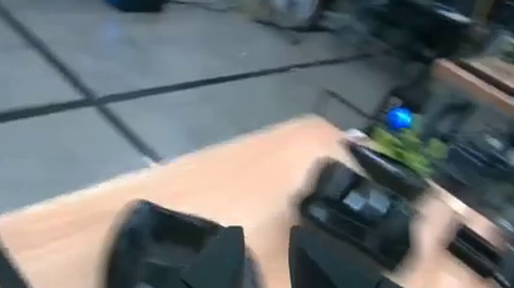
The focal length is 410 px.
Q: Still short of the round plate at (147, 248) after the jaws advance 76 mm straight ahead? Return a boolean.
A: true
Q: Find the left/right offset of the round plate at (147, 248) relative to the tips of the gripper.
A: 58 mm left
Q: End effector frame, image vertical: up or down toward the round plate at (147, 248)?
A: down
